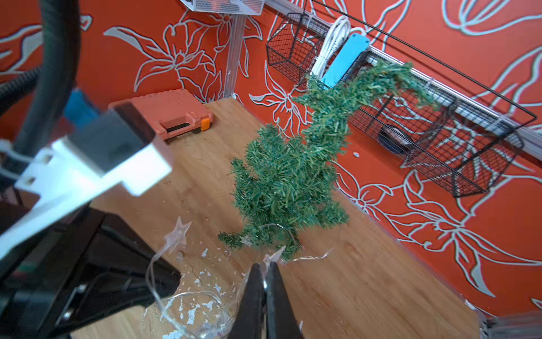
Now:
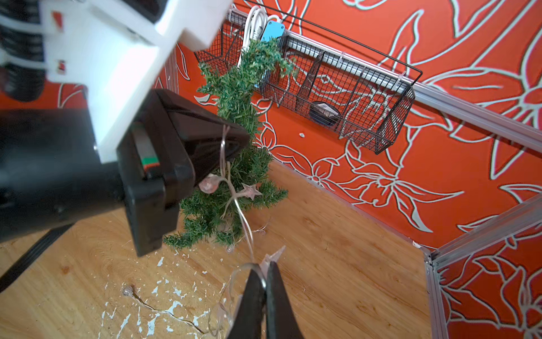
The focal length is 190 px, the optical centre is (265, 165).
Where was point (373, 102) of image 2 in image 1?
[454, 138]
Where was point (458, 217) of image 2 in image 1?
[535, 290]
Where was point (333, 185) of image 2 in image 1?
[380, 214]
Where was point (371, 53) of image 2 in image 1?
[467, 84]
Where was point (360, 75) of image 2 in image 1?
[448, 106]
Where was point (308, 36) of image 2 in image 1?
[392, 53]
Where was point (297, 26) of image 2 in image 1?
[381, 42]
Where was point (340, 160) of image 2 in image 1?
[395, 190]
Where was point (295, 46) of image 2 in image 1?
[376, 62]
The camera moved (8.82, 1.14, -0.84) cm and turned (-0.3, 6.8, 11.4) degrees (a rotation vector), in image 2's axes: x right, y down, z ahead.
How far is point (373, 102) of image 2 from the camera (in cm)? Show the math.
In image 1: (454, 138)
Lens distortion: small
Without the rotation = (454, 138) rotated by (0.3, -6.8, -11.4) degrees = (406, 109)
Disparity in x = 406 - 373 = 33 px
Pixels from centre = 406 - 265 = 141 px
Depth = (focal length · move right - pixels from centre · move ahead) / disparity = (190 · 8.82 - 141 · (-0.84)) / 33 = (1675.8 - (-118.44)) / 33 = 1794.24 / 33 = 54.4 cm
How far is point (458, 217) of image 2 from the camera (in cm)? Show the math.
In image 1: (535, 290)
Lens distortion: small, but non-square pixels can throw off triangulation
Estimated depth ≈ 58.5 cm
